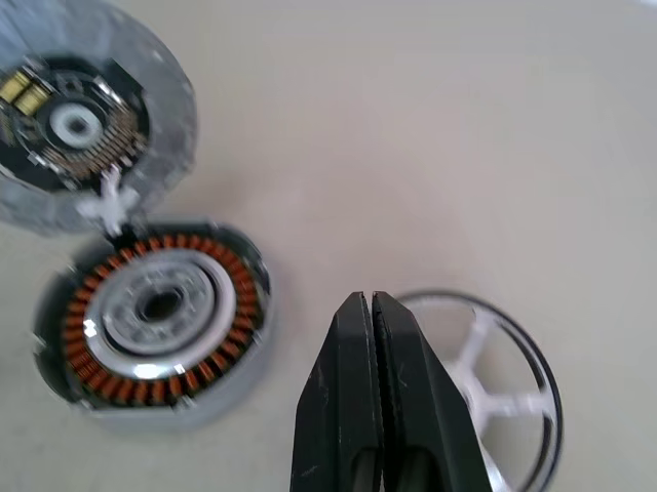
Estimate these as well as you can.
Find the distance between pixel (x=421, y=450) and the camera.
About 5.9 cm.
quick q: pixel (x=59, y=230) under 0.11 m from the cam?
No.
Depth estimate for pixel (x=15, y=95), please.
About 14.0 cm.
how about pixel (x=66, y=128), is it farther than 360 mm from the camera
No.
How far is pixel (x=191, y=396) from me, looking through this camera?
About 14.7 cm.
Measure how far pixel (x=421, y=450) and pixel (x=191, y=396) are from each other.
About 11.0 cm.
